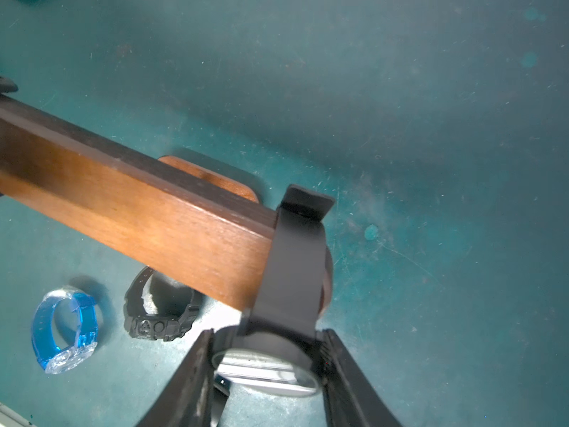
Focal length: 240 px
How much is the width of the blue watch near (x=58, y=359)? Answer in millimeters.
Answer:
72 millimeters
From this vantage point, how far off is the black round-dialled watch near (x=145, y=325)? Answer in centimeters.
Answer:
21.7 centimeters
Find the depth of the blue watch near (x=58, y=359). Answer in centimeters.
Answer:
23.9 centimeters
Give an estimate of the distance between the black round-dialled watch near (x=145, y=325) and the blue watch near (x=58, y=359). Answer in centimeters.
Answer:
11.1 centimeters
